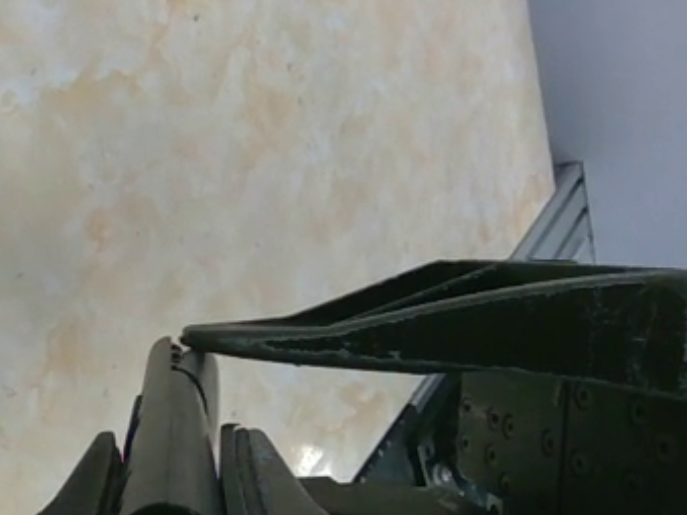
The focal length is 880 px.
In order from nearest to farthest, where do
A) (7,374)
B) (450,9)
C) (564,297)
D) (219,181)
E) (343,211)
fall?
(564,297) → (7,374) → (219,181) → (343,211) → (450,9)

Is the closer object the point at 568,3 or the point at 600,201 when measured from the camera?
the point at 568,3

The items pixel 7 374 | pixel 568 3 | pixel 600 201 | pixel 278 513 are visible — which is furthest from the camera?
pixel 600 201

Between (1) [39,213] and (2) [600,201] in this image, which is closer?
(1) [39,213]

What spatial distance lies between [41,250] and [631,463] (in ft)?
0.672

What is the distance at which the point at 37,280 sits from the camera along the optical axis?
0.297 metres

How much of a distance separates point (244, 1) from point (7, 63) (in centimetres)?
14.9

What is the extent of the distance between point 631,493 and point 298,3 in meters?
0.328

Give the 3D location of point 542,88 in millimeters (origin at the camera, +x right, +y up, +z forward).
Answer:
(171, 149, 843)

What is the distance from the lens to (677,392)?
0.525 ft

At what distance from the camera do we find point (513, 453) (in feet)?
0.738

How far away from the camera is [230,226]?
398 mm

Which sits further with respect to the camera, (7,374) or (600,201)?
(600,201)

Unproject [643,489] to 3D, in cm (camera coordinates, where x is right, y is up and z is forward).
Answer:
(5.9, -4.7, 18.5)

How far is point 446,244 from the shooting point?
1.994 feet

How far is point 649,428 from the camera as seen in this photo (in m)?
0.184

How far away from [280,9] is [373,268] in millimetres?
158

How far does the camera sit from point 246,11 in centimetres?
41.3

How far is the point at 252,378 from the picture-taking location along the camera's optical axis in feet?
1.344

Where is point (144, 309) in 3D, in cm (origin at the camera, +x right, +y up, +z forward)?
(-8.1, -2.1, 34.6)

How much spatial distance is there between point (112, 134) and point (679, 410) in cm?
23.2

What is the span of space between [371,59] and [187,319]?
21.8 centimetres

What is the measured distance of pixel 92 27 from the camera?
0.325m
